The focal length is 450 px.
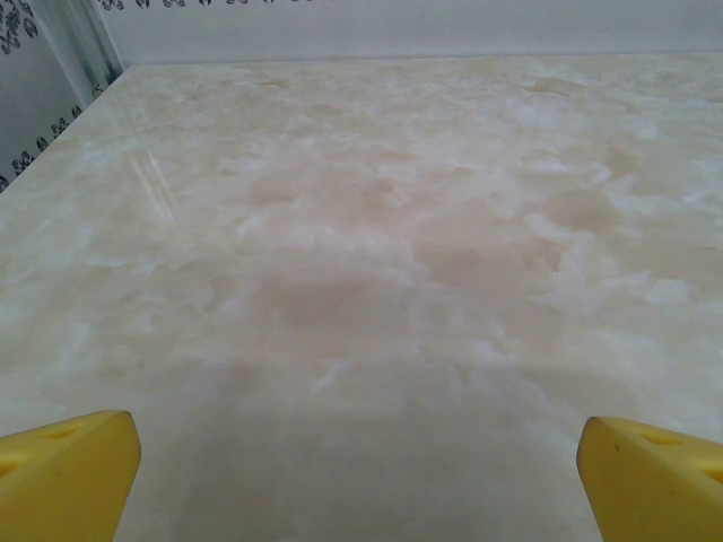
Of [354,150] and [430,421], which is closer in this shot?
[430,421]

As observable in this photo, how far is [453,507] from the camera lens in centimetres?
14.2

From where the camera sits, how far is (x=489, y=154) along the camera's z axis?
0.27 meters

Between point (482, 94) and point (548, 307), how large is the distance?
0.656ft

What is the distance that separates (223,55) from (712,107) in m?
0.41

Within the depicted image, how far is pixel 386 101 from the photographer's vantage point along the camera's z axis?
32.9 cm

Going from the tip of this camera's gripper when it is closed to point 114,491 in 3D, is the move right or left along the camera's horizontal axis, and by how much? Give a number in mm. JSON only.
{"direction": "left", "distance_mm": 48}

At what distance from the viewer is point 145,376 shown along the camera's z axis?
18.3 cm

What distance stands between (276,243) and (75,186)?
0.493 feet

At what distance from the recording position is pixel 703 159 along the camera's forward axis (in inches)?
10.12

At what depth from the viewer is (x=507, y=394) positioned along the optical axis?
167mm

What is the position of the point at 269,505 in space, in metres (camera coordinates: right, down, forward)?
(-0.028, 0.076, 0.146)

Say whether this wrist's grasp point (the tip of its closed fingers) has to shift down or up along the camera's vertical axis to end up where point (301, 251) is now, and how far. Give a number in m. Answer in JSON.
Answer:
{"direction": "up", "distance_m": 0.046}

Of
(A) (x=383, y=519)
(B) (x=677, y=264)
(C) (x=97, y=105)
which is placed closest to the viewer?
(A) (x=383, y=519)

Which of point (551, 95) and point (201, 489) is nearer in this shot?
point (201, 489)

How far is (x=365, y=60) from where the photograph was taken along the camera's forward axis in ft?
1.25

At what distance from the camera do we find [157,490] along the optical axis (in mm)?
152

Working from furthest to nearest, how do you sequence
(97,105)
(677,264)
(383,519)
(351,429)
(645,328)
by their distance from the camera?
(97,105) > (677,264) > (645,328) > (351,429) > (383,519)

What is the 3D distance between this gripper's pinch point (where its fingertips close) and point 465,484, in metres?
0.07

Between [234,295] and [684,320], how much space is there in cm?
19.6

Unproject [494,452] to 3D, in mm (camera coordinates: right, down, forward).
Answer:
(49, 61, 153)

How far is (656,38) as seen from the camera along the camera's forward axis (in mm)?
377

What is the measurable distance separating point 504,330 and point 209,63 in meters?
0.36

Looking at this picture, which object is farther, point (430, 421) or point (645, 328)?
point (645, 328)

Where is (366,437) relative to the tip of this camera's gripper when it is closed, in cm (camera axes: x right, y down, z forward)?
(0.4, 2.4, 6.6)

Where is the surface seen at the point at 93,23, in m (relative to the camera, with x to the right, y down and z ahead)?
(-0.245, -0.236, 0.412)

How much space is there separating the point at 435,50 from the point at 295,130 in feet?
0.59
